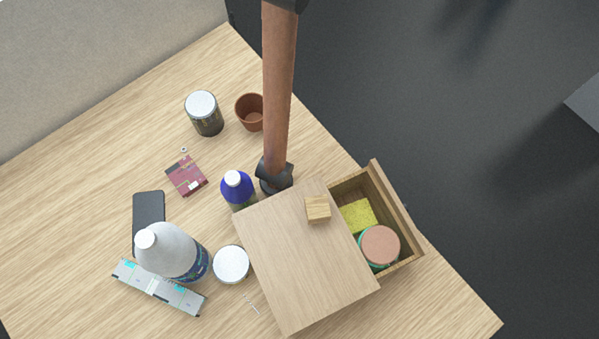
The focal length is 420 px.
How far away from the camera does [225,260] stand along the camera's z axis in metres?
0.907

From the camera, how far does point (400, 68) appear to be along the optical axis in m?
1.987

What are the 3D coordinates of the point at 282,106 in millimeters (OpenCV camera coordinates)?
(-27, -100, 669)

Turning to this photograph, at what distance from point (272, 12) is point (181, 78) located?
2.156 feet

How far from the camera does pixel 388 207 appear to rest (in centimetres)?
84.3

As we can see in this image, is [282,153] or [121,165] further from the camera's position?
[121,165]

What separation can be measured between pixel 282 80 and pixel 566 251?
5.290ft

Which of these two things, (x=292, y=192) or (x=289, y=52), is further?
(x=292, y=192)

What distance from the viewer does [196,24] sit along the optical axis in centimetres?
110.1

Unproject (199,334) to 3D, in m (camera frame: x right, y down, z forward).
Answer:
(-0.211, 0.348, 0.890)

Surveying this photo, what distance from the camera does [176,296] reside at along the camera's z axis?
0.879 m

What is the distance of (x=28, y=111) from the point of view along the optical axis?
96.0cm

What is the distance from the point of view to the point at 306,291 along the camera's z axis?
2.458ft

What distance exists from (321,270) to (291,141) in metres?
0.379

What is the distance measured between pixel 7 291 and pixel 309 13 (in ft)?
5.616

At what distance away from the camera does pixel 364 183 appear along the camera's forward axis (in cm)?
92.7

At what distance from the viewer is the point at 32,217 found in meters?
0.974

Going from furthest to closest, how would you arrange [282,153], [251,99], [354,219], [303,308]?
1. [251,99]
2. [354,219]
3. [282,153]
4. [303,308]

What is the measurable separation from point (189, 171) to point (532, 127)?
5.214 feet

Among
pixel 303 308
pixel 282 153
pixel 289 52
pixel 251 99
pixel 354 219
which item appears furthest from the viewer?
pixel 251 99

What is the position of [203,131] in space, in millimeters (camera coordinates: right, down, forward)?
(-229, -92, 1003)

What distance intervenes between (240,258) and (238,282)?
0.050 m
